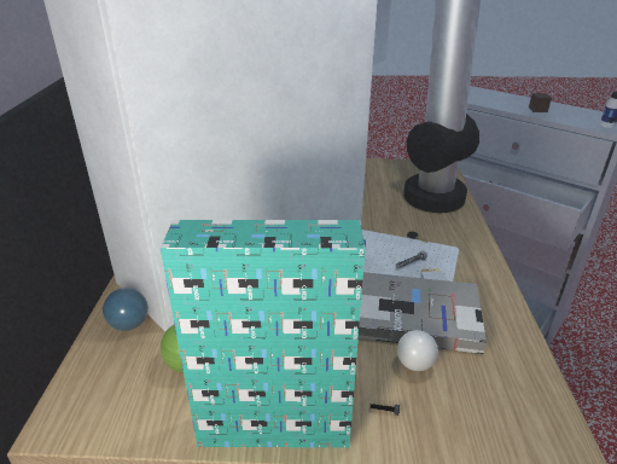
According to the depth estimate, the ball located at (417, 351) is 68.7 cm from the camera.
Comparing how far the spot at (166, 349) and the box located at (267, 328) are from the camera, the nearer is the box located at (267, 328).
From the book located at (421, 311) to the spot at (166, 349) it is 38.9 cm.
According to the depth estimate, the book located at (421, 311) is 79.1 cm from the camera.
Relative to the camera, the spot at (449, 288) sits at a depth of 84.0 cm.
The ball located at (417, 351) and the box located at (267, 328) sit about 26.9 cm from each other.
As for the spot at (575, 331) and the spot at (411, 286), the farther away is the spot at (575, 331).
